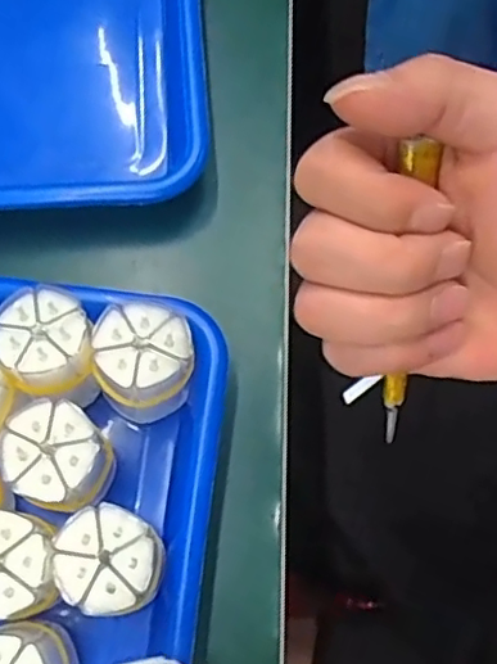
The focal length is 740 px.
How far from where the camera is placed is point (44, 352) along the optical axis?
295 millimetres

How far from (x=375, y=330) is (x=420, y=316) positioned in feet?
0.050

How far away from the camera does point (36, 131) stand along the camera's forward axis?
0.427 m

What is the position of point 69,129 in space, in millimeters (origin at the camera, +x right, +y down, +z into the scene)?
(-102, -115, 425)

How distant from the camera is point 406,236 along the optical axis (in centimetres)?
23.4

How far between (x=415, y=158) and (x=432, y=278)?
3.8 cm

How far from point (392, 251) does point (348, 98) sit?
0.047m

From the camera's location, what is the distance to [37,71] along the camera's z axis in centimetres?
42.9

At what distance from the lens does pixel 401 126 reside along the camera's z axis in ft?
0.735

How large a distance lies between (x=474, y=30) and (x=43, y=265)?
16.03 inches

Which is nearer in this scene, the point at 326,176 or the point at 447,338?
the point at 326,176

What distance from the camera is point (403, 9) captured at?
600 mm

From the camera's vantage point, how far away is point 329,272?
9.43 inches

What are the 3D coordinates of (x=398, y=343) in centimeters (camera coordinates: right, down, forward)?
(4.9, 0.4, 24.8)

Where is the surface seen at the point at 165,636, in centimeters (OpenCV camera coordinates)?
(-3.5, 12.6, 29.9)

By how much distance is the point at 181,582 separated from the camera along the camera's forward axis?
0.308 metres

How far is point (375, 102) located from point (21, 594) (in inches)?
8.11

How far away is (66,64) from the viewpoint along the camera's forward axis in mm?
426

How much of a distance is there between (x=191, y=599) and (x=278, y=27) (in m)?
0.305
